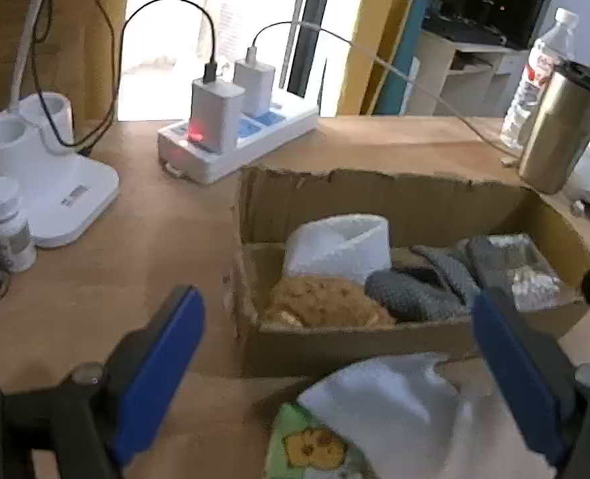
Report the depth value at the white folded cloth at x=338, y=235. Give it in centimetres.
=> 26.1 centimetres
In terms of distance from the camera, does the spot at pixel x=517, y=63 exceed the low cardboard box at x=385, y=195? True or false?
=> true
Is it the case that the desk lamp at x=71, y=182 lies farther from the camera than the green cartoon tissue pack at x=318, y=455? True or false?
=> true
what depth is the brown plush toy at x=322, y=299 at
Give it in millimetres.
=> 220 millimetres
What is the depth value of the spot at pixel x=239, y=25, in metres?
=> 1.577 metres
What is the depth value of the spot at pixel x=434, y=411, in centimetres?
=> 20.7 centimetres
